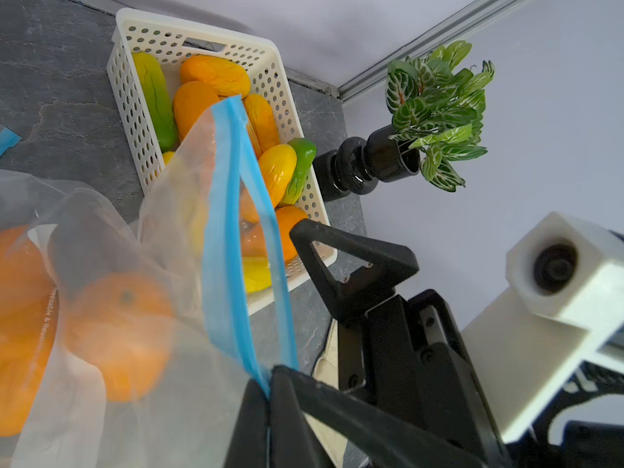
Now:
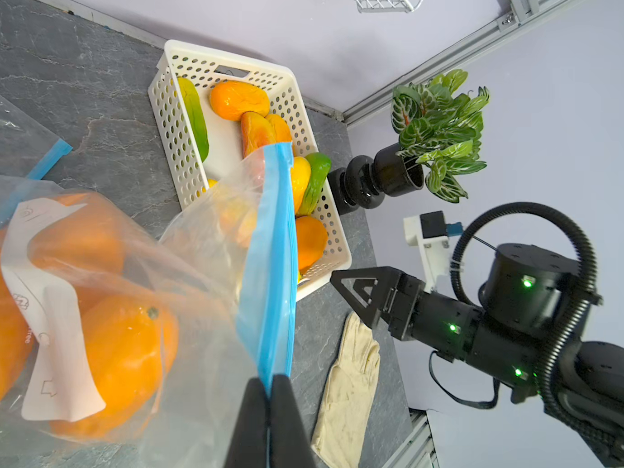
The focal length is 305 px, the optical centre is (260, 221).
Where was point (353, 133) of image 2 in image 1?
[348, 110]
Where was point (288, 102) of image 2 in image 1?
[271, 79]
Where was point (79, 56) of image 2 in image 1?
[27, 31]
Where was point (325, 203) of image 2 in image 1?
[310, 192]
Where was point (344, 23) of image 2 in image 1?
out of view
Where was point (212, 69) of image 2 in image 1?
[180, 42]
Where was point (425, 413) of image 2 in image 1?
hidden
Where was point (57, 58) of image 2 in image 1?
[0, 34]
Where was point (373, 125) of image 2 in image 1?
[371, 101]
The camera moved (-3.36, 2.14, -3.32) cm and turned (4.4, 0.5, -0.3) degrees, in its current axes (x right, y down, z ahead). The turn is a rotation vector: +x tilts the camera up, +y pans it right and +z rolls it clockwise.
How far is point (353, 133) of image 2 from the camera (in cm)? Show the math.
Same point in image 1: (348, 110)
Lens distortion: small, but non-square pixels can throw off triangulation
Depth by eye: about 82.8 cm
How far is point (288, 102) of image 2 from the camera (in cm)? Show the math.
Same point in image 1: (271, 79)
Lens distortion: small, but non-square pixels can throw off triangulation
Depth by eye: about 54.3 cm
